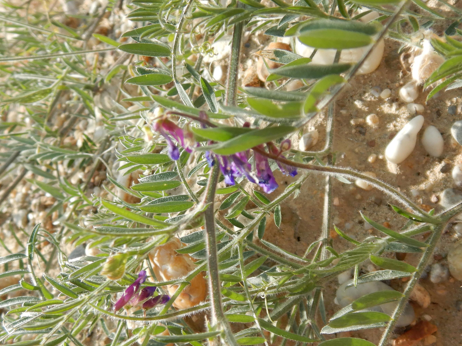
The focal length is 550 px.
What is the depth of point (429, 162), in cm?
23.1
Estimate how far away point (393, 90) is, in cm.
24.1
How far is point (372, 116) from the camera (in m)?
0.244
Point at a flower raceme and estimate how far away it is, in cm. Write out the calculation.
Location: (231, 160)
Edges: (153, 128), (294, 176)
Size in pixels = √((294 - 153)² + (176 - 128)²) = 149 px
Physical size ≈ 4.2 cm
Distance = focal length × physical size / size in pixels = 550 × 4.2 / 149 = 15.5 cm
